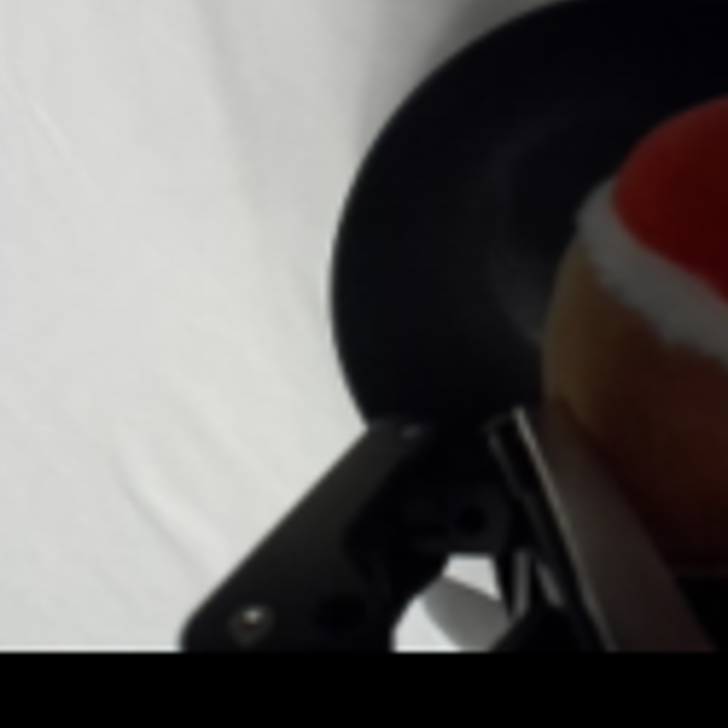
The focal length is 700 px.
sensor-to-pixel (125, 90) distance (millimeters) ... 262
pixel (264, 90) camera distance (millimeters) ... 249
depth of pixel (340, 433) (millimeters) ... 301
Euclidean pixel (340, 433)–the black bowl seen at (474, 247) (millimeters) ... 103
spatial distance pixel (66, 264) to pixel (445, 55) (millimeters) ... 172
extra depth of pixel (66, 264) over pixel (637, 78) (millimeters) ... 97
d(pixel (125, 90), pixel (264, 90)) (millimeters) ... 52
